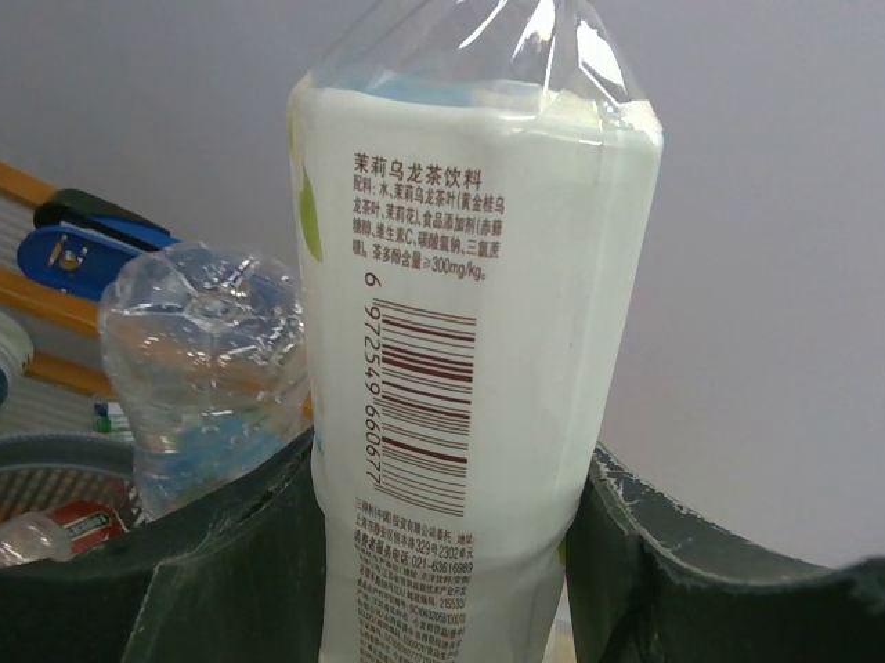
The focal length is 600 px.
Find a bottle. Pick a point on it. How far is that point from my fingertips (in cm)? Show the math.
Where the fingertips would meet: at (453, 434), depth ~ 14.8 cm
Bottle: at (476, 130), depth ~ 7.0 cm
Forward = object depth - fingertip depth = 7.0 - 14.8 = -7.8 cm
Right of the fingertips ~ 0.7 cm
Down from the fingertips ~ -4.8 cm
Straight-line distance = sqrt(forward**2 + right**2 + down**2) = sqrt((-7.8)**2 + 0.7**2 + (-4.8)**2) = 9.2 cm
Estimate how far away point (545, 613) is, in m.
0.116
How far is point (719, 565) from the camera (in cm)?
6.4
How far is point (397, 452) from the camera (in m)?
0.092
